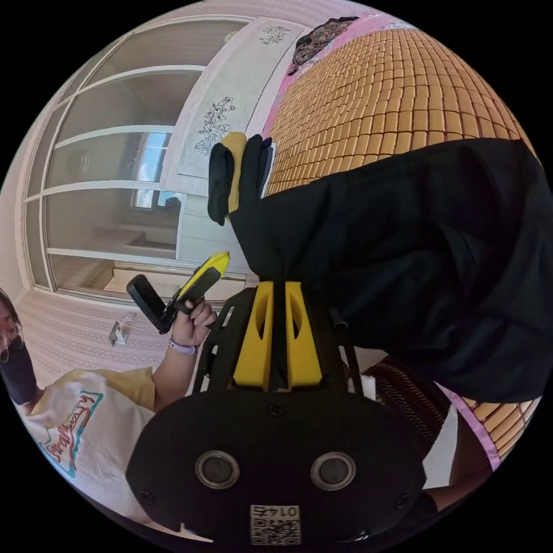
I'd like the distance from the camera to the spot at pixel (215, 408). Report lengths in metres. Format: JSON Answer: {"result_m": 0.043}
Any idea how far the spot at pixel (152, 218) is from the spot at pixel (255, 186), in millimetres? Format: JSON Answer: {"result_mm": 1199}
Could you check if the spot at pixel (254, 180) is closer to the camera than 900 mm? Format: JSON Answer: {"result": true}
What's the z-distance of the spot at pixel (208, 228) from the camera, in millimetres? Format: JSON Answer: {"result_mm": 1271}
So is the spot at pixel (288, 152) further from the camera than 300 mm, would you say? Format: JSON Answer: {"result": true}
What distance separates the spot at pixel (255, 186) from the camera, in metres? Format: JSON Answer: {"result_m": 0.582}
